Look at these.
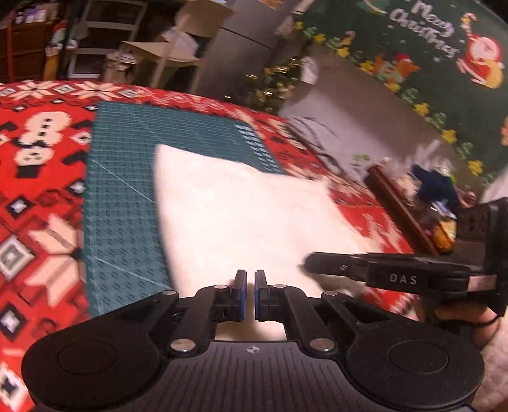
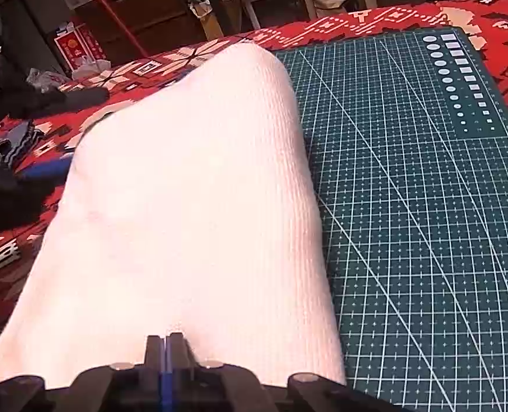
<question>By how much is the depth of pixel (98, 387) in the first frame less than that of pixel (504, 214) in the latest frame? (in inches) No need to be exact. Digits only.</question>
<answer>6</answer>
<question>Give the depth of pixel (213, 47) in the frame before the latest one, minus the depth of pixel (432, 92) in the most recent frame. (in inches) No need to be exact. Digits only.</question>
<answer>38</answer>
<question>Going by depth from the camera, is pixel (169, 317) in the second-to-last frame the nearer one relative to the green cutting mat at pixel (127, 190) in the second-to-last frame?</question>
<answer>Yep</answer>
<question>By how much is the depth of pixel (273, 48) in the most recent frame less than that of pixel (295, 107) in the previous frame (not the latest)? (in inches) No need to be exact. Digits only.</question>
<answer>42</answer>
